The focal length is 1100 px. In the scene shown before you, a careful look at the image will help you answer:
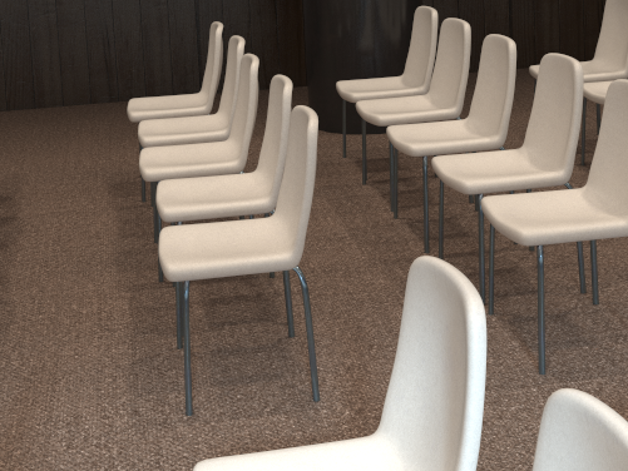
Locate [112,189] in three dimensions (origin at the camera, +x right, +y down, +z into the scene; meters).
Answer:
(-1.12, -0.25, 6.16)

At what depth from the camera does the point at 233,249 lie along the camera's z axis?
377 centimetres

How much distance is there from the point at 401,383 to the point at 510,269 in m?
2.41

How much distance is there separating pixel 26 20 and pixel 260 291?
439cm

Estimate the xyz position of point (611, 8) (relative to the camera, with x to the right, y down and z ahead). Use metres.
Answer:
(1.77, -1.34, 6.52)

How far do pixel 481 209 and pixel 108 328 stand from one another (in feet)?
4.94

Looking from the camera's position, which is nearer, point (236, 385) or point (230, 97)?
point (236, 385)

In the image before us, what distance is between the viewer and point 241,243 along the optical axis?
3.83m

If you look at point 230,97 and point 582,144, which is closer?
point 230,97

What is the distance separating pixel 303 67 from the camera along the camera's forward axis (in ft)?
28.6

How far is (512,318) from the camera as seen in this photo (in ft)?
14.2

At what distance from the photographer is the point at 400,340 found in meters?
2.47

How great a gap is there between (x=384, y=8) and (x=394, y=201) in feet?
6.26

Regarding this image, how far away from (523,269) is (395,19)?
2.64 meters

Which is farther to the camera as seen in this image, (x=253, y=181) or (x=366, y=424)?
(x=253, y=181)

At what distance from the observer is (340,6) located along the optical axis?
6.90m

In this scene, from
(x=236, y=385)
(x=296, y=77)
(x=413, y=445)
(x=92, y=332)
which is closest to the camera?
(x=413, y=445)

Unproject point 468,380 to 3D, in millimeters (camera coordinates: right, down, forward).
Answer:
(276, 252, 2110)

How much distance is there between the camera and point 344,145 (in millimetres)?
6586

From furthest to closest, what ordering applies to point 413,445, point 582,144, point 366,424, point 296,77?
point 296,77, point 582,144, point 366,424, point 413,445

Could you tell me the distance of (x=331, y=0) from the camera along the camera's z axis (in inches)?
272

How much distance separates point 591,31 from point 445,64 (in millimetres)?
3739

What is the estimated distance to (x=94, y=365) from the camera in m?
4.05
